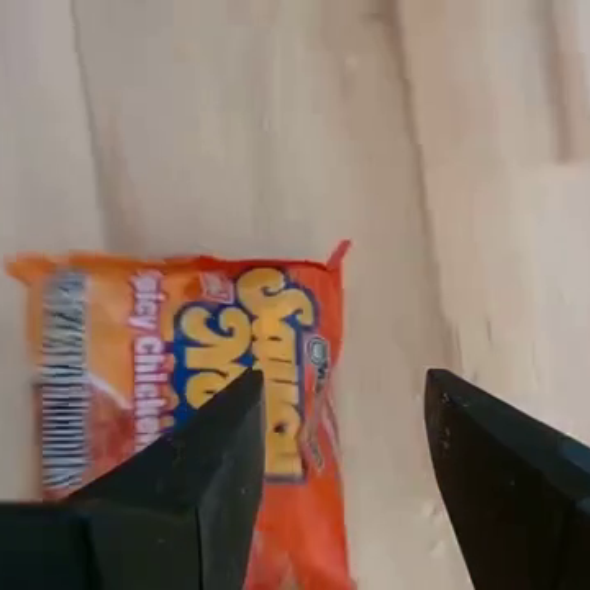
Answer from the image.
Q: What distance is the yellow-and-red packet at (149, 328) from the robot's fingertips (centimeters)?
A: 8.9 centimeters
